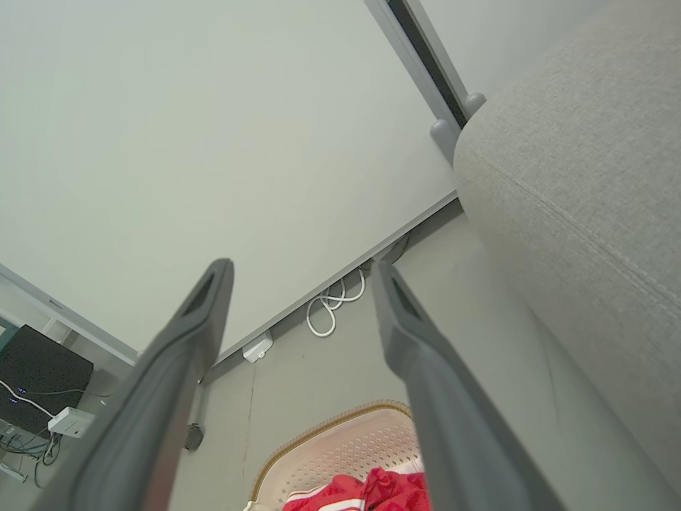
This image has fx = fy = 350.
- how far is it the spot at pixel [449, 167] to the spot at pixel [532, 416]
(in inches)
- Approx. 19.6in.
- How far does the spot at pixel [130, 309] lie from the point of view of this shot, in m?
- Approx. 0.836m.
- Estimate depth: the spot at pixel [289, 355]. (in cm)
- Approx. 90.4cm.
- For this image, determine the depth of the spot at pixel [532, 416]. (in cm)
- Approx. 50.0cm.
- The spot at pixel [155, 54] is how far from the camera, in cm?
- Approx. 56.4cm.
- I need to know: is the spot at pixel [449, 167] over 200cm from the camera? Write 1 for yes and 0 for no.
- 0
